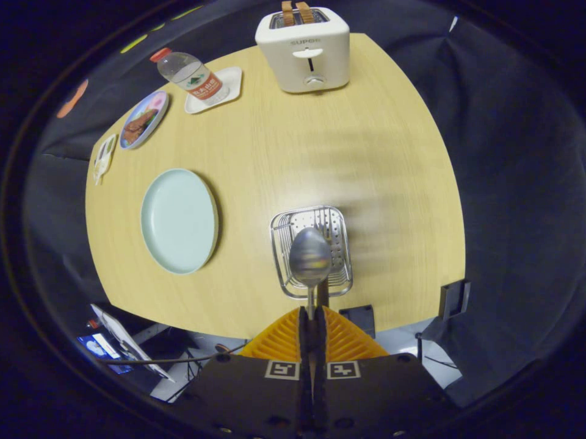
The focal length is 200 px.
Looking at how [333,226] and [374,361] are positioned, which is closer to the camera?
[374,361]

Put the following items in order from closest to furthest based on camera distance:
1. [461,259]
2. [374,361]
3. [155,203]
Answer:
1. [374,361]
2. [461,259]
3. [155,203]

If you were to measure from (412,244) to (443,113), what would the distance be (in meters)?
0.722

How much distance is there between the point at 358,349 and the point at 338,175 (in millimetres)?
258

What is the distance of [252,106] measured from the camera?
1.008ft

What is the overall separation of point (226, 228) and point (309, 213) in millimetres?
142

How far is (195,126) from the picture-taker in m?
0.332

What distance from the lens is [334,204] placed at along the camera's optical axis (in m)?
0.282

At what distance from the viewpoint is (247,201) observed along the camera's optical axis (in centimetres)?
30.8

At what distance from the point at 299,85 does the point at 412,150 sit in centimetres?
22.3

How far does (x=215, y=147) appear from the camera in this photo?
0.321 metres

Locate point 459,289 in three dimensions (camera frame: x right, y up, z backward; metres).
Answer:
(0.285, -0.141, -0.226)

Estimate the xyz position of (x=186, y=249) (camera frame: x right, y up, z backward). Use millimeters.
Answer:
(-203, -63, -328)

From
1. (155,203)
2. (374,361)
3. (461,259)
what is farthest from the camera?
(155,203)

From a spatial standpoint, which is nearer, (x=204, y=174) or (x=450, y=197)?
(x=450, y=197)

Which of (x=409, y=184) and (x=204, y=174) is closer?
(x=409, y=184)

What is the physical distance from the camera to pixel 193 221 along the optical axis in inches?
12.74

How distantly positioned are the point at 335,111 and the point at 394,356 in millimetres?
359

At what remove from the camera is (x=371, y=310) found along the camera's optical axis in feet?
0.856

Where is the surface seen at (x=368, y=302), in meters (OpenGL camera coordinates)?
(0.117, -0.153, -0.271)

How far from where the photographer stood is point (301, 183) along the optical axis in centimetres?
29.1

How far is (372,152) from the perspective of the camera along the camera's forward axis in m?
0.269

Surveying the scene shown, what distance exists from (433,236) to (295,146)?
27.5 cm
